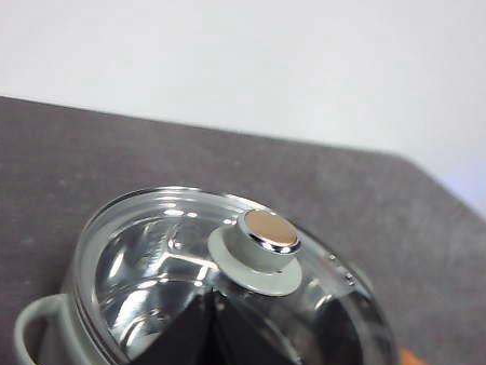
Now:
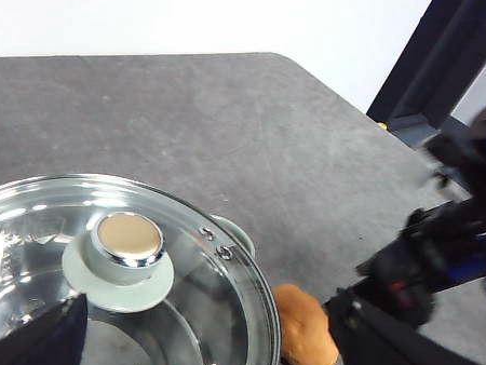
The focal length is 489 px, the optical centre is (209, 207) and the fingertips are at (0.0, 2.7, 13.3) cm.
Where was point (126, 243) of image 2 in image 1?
[267, 232]
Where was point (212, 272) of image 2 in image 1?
[323, 300]
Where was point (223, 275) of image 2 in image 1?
[338, 302]
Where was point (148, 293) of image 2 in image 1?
[277, 283]
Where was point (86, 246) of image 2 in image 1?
[230, 236]
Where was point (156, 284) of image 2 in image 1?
[285, 277]
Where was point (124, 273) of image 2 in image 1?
[262, 256]
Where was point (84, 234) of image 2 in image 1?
[230, 228]
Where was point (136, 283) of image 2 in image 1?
[268, 273]
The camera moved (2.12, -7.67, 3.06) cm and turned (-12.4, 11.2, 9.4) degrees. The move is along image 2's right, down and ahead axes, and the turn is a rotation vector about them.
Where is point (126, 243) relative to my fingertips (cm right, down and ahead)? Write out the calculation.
In image 1: (267, 232)
Lens distortion: small
With the camera's turn undone = (267, 232) rotated by (12.4, -11.2, -9.4) degrees = (166, 124)
Disparity in y = 124 - 243 = -119 px
Pixels from centre = 124 - 207 = -83 px
Depth = (focal length · move down - pixels from centre · move ahead) / disparity = (489 · (-7.67) - (-83) · 3.06) / (-119) = (-3750.63 - (-253.98)) / (-119) = -3496.65 / (-119) = 29.4 cm
Right of the camera = (x - centre x) · depth / focal length = (126 - 209) · 29.4 / 489 = -5.0 cm
Down from the camera = (y - centre y) · depth / focal length = (243 - 207) · 29.4 / 489 = 2.2 cm
Offset = (right, down, depth) - fingertips = (-5.0, 2.2, 29.4) - (0.0, 2.7, 13.3) = (-5.0, -0.5, 16.1) cm
Is that point where the fingertips would close? no
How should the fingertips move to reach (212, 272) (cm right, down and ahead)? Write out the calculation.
In image 1: (323, 300)
Lens distortion: small
With the camera's turn undone = (323, 300) rotated by (12.4, -11.2, -9.4) degrees = (229, 181)
Disparity in y = 181 - 272 = -91 px
Pixels from centre = 181 - 207 = -26 px
Depth = (focal length · move down - pixels from centre · move ahead) / disparity = (489 · (-7.67) - (-26) · 3.06) / (-91) = (-3750.63 - (-79.56)) / (-91) = -3671.07 / (-91) = 40.3 cm
Right of the camera = (x - centre x) · depth / focal length = (212 - 209) · 40.3 / 489 = 0.2 cm
Down from the camera = (y - centre y) · depth / focal length = (272 - 207) · 40.3 / 489 = 5.4 cm
Offset = (right, down, depth) - fingertips = (0.2, 5.4, 40.3) - (0.0, 2.7, 13.3) = (0.2, 2.7, 27.0) cm
Is that point where the fingertips would close? no
